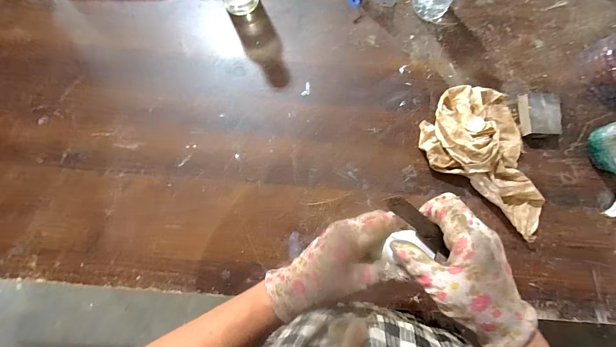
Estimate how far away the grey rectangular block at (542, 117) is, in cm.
49.6
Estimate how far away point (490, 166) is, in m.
0.441
